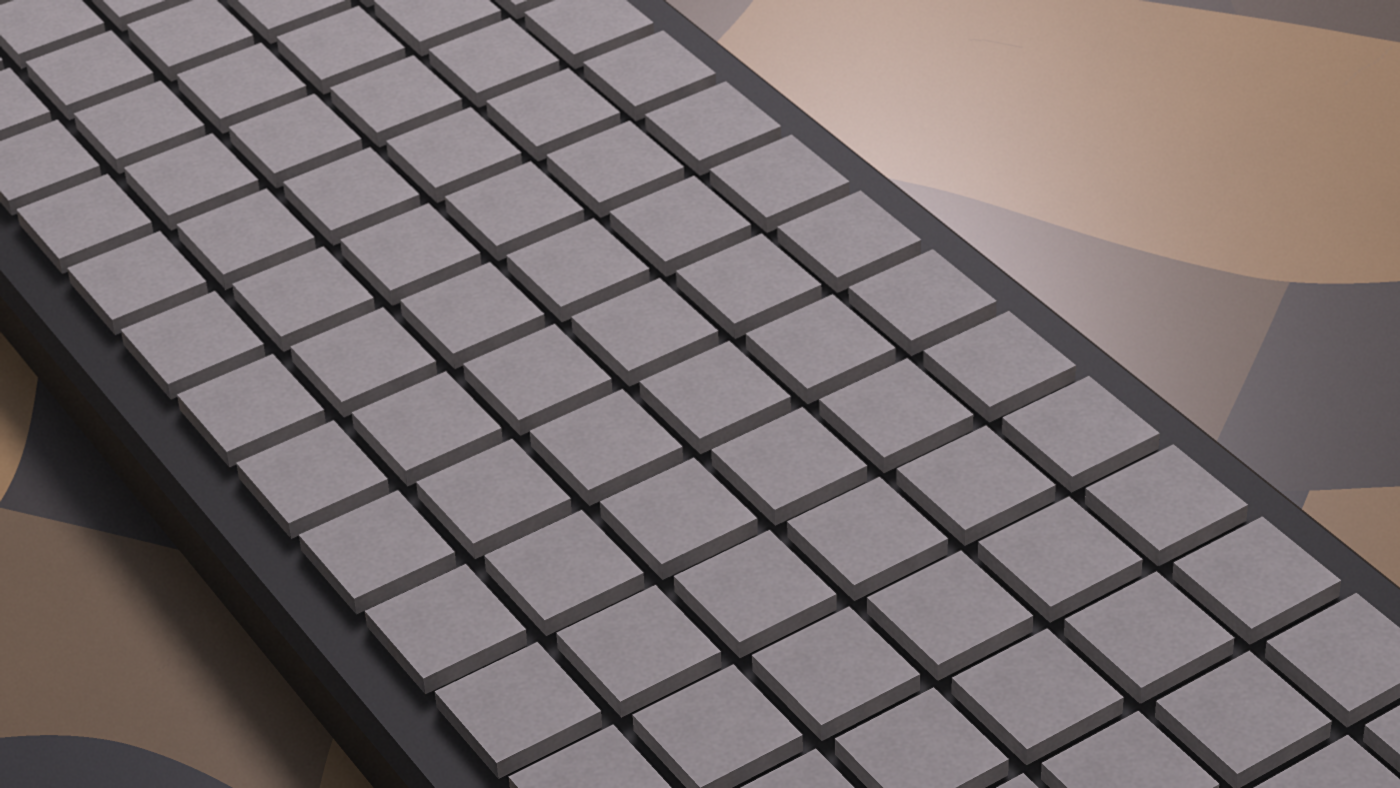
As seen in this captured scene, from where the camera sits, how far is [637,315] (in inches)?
19.14

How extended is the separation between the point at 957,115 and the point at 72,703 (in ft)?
0.624

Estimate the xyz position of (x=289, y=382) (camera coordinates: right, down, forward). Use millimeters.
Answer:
(-61, -2, 477)

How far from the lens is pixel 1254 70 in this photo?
560 millimetres

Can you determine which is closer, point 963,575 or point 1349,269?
point 963,575

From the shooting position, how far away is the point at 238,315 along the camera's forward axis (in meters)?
0.494

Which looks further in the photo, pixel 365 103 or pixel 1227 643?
pixel 365 103

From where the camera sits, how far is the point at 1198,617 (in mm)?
432

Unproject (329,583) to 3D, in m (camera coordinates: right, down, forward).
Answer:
(-0.052, 0.026, 0.447)

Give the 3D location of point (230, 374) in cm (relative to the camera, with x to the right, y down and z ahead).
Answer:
(-7.0, -0.3, 47.9)

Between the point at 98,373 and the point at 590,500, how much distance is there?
0.082 meters

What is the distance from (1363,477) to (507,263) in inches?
5.29

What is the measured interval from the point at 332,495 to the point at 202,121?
0.337ft

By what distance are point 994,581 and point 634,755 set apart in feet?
0.189

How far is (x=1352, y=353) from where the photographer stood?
0.500m

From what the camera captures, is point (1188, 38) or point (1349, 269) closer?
point (1349, 269)

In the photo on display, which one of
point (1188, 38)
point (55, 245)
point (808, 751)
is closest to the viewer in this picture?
point (808, 751)

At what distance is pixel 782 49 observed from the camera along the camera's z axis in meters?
0.570

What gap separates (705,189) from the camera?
0.510m

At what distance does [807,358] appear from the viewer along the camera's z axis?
18.77 inches

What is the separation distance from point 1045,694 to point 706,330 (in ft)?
0.295

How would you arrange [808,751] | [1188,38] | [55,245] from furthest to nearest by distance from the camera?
1. [1188,38]
2. [55,245]
3. [808,751]

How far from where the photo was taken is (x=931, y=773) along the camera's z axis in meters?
0.412
